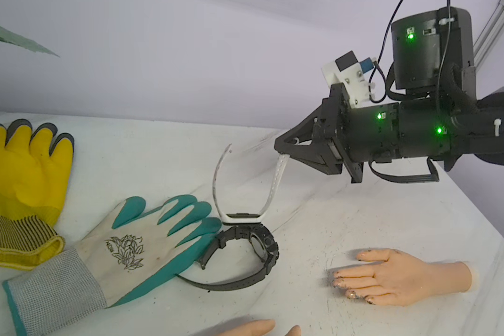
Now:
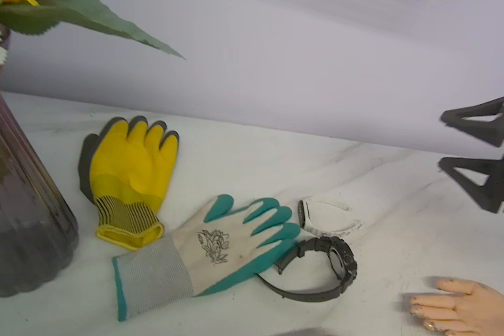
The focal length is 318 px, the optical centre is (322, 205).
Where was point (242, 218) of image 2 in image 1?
[156, 219]
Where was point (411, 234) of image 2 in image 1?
[332, 213]
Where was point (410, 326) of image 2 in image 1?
[335, 298]
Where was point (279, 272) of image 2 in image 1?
[202, 267]
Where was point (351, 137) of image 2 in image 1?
[270, 125]
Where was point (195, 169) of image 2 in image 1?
[96, 173]
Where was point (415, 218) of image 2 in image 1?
[336, 198]
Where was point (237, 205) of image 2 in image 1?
[150, 207]
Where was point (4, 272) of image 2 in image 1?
out of view
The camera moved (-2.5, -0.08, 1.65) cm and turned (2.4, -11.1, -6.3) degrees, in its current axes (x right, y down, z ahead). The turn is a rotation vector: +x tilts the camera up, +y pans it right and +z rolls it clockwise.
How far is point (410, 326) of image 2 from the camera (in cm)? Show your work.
In image 1: (335, 298)
Lens distortion: small, but non-square pixels can throw off triangulation
Depth ≈ 40.7 cm
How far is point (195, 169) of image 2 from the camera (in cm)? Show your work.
In image 1: (96, 173)
Lens distortion: small
With the camera's turn undone = (96, 173) rotated by (-2.4, 11.1, 6.3) degrees = (183, 170)
Disparity in x = 183 - 195 = -12 px
Pixels from centre = 183 - 322 = -139 px
Depth = (focal length · move right - pixels from centre · move ahead) / disparity = (318 · (-2.5) - (-139) · 1.65) / (-12) = (-795 - (-229.35)) / (-12) = -565.65 / (-12) = 47.1 cm
